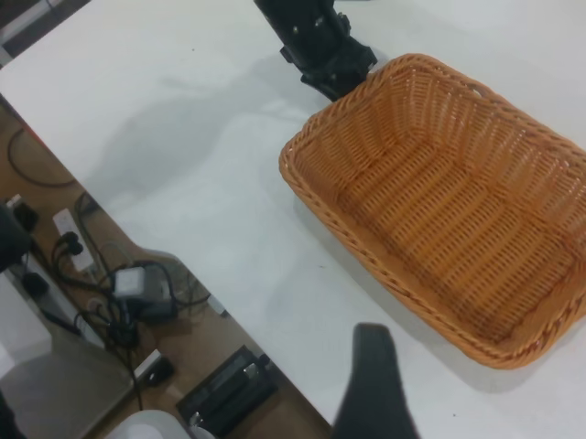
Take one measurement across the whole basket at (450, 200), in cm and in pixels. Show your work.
Real size ~ 20.4 cm
Edges: (385, 285), (535, 119)
Apparent size = sqrt((535 - 385)**2 + (285 - 119)**2) = 224 px
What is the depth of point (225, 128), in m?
0.689
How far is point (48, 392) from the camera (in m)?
1.126
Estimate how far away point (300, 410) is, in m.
1.371
